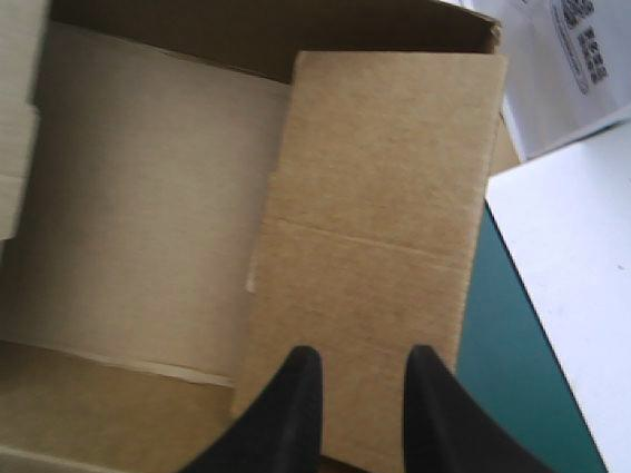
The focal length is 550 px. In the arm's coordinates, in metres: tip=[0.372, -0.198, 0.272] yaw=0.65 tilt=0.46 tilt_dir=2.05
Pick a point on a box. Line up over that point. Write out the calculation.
Box: pixel (161, 99)
Spot straight below the gripper: (325, 326)
Offset right in the picture ~ -0.097 m
Offset up in the picture ~ 0.127 m
Picture right, in the arm's axes = (cos(yaw), sin(yaw)) = (cos(0.65), sin(0.65)) = (0.796, 0.605)
Picture up, in the arm's axes = (-sin(yaw), cos(yaw)) = (-0.605, 0.796)
Move = offset right * picture right + offset up * picture up = -0.097 * (0.796, 0.605) + 0.127 * (-0.605, 0.796) = (-0.154, 0.042) m
Target = tip + move = (0.372, -0.198) + (-0.154, 0.042) = (0.218, -0.156) m
Length of the move = sqrt((-0.154)**2 + 0.042**2) = 0.160 m
Lined up to begin with (within 0.02 m)? 0.160 >= 0.02, so no
